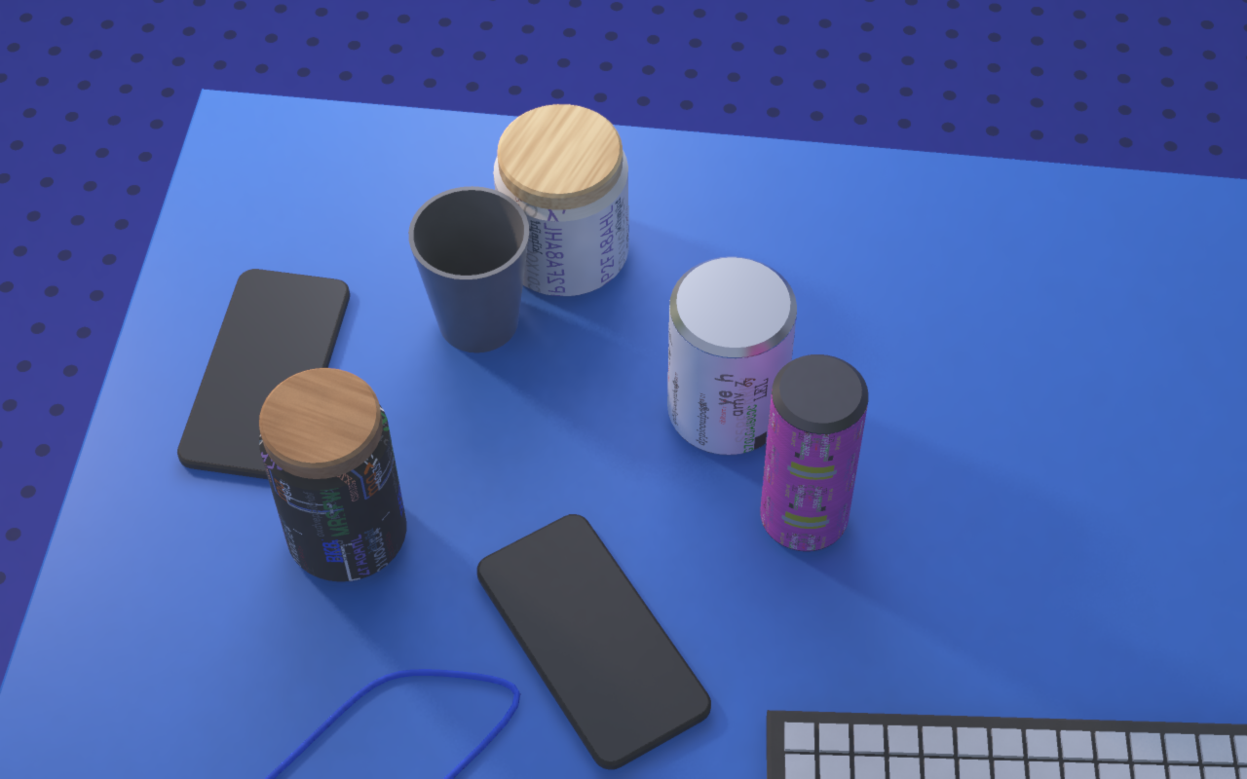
how much deeper in the frame is the phone at [256, 359] than the can at [812, 451]
Answer: ~16.7 centimetres
Which is further off, the jar at [332, 474] or the point at [16, 314]?
Answer: the point at [16, 314]
Any idea how far the phone at [256, 359] is from the jar at [332, 474]?
Answer: ~20.4 centimetres
How far is the point at [745, 195] from me, looking through this camera?
Answer: ~133.1 centimetres
